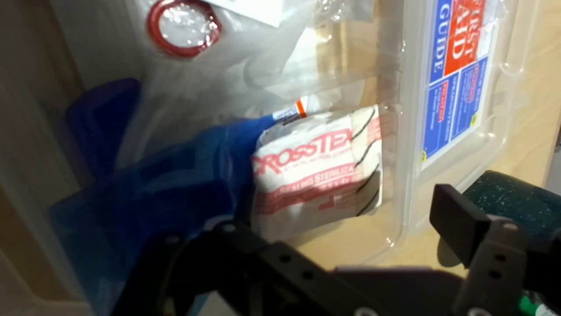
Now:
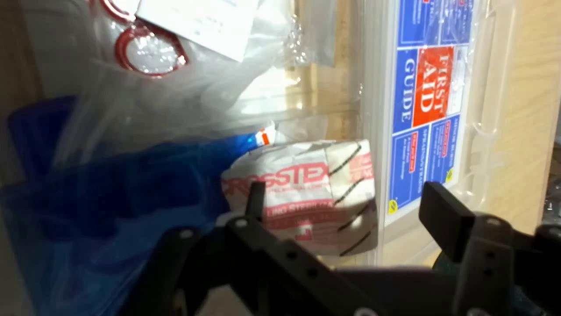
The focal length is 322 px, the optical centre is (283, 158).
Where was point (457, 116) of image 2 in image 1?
[485, 58]
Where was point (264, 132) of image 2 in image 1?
[299, 101]
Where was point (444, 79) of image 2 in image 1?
[476, 21]
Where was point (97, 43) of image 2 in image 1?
[129, 21]
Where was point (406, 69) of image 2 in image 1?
[441, 16]
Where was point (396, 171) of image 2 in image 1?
[427, 122]
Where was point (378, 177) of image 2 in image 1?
[413, 129]
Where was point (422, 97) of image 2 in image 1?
[454, 44]
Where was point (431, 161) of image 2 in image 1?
[459, 108]
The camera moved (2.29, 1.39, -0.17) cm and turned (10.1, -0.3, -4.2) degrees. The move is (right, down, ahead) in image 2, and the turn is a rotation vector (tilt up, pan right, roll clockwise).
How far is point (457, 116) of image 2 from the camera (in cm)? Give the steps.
Match in image 1: (485, 58)
Lens distortion: small
Without the rotation = (485, 58) rotated by (-10.1, 0.3, 4.2) degrees = (485, 132)
Disparity in x = 485 − 457 = 28 px
Pixels from centre = 485 − 283 = 202 px
Depth = (focal length × move right − pixels from centre × move ahead) / disparity = (322 × 2.29 − 202 × (-0.17)) / 28 = (737.38 − (-34.34)) / 28 = 771.72 / 28 = 27.6 cm
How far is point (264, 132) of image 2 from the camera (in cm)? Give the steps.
Match in image 1: (299, 101)
Lens distortion: small
Without the rotation = (299, 101) rotated by (-10.1, 0.3, 4.2) degrees = (302, 160)
Disparity in x = 302 − 264 = 38 px
Pixels from centre = 302 − 283 = 19 px
Depth = (focal length × move right − pixels from centre × move ahead) / disparity = (322 × 2.29 − 19 × (-0.17)) / 38 = (737.38 − (-3.23)) / 38 = 740.61 / 38 = 19.5 cm
